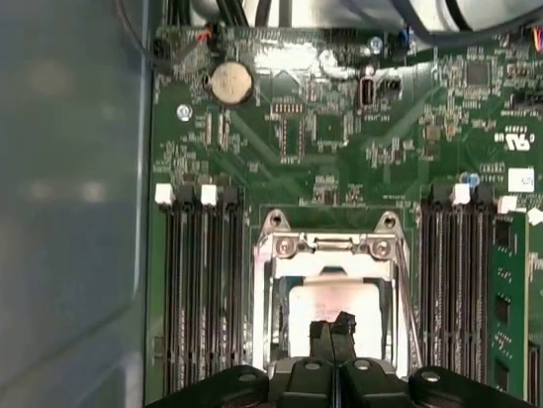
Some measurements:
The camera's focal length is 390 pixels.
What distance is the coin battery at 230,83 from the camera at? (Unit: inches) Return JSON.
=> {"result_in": 7.5}
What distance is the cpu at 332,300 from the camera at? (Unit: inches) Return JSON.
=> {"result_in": 7.3}
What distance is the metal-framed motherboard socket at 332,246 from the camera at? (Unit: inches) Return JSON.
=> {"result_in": 7.4}
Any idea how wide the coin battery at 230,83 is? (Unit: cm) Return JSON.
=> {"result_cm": 2.1}
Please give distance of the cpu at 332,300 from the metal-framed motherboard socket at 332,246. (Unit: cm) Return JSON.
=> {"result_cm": 2.5}
